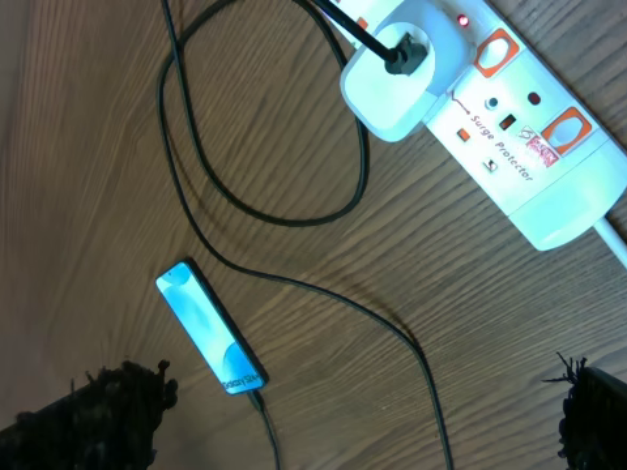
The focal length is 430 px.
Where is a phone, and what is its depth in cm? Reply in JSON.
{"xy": [193, 302], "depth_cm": 44.8}
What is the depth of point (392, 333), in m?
0.35
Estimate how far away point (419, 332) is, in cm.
33.5
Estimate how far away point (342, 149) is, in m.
0.31
